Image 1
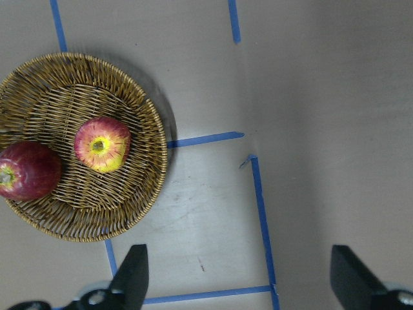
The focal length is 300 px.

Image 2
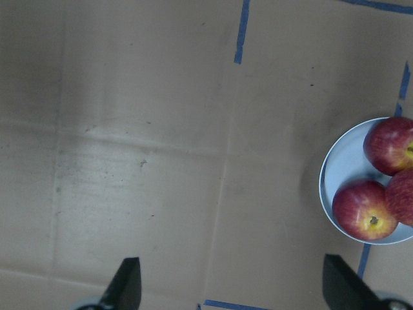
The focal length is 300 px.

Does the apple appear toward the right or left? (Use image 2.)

Right.

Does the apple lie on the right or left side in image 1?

Left.

